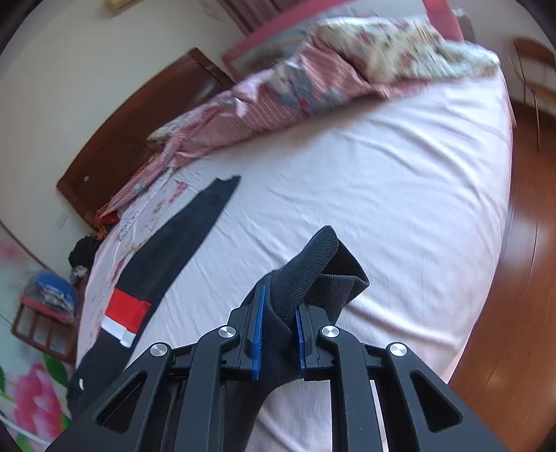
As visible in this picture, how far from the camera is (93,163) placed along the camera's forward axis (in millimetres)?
1326

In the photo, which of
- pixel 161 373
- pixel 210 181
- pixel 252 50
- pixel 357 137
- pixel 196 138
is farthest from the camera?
pixel 252 50

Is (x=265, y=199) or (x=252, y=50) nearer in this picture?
(x=265, y=199)

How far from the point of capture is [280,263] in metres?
0.259

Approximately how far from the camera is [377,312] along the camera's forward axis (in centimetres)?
17.0

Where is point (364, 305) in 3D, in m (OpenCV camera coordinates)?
(0.078, 0.071, 0.179)

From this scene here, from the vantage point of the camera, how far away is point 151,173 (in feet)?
3.417

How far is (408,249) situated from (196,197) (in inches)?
18.20

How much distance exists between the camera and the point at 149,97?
1434 mm

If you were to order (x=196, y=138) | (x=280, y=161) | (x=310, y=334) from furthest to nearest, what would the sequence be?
(x=196, y=138) → (x=280, y=161) → (x=310, y=334)

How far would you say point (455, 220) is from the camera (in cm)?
17.4

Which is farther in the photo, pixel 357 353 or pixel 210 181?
pixel 210 181

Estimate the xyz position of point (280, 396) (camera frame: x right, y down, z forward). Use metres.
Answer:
(0.002, 0.155, 0.160)

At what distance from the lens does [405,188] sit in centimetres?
22.7

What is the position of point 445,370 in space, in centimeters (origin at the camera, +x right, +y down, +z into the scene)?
(15.0, 12.6, 12.2)

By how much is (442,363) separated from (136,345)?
454mm

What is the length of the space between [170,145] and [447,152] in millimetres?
1161

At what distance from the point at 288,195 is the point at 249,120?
31.1cm

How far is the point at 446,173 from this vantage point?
8.09 inches

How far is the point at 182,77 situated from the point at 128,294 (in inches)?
76.59

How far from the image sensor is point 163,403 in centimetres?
4.6

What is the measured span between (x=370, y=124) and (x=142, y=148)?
182.4 centimetres

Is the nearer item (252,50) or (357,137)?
(357,137)
